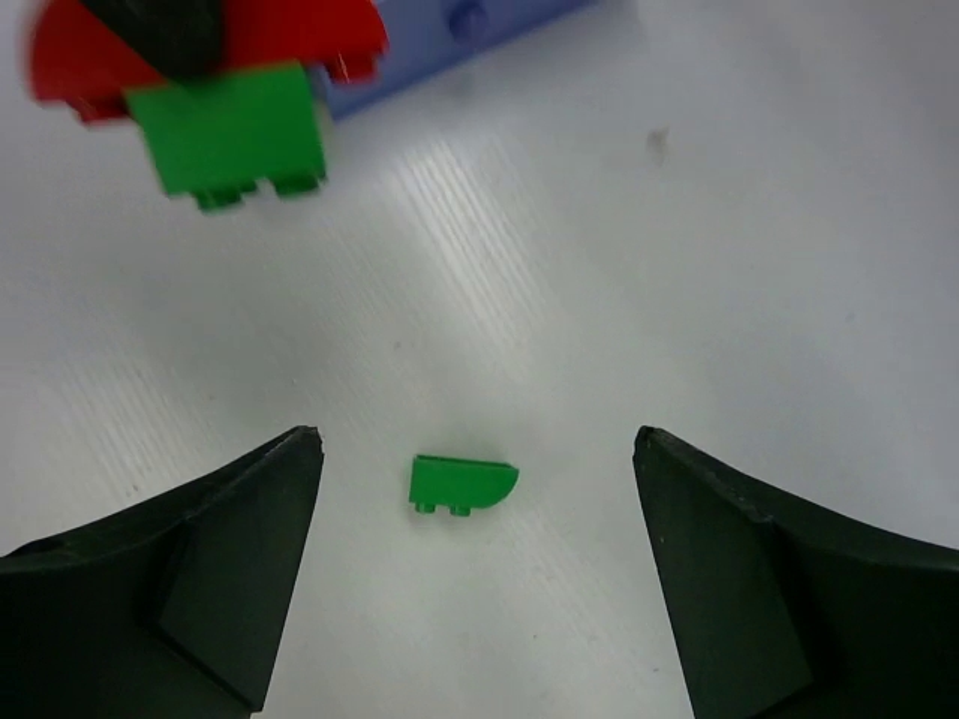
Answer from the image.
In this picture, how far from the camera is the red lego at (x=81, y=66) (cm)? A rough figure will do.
From where the picture was taken, the red lego at (x=81, y=66) is about 10 centimetres away.
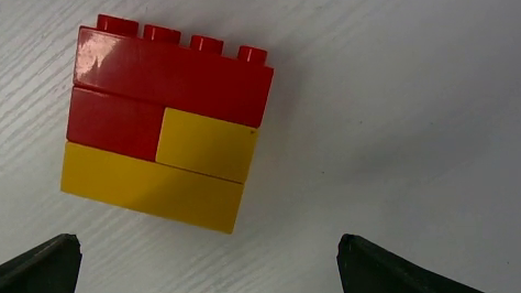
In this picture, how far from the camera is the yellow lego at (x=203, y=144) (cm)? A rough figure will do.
From where the picture was taken, the yellow lego at (x=203, y=144) is about 14 centimetres away.
